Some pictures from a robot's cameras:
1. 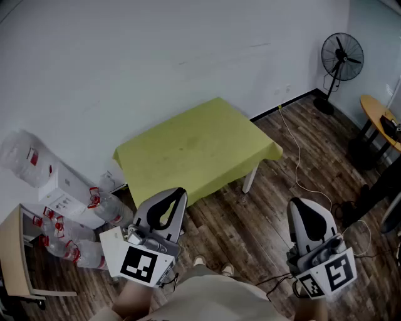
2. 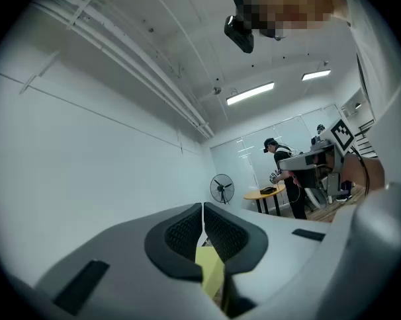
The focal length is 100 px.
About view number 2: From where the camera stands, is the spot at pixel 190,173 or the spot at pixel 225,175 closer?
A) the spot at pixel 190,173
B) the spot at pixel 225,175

A

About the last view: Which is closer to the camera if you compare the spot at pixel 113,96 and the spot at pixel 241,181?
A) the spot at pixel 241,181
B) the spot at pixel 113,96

B

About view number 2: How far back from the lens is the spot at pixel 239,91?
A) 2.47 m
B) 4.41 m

A

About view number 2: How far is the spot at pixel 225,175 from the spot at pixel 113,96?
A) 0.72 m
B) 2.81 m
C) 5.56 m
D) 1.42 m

B

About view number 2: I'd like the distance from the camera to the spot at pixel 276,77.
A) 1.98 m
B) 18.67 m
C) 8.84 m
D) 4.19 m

A

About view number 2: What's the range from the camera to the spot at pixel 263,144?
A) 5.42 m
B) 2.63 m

B

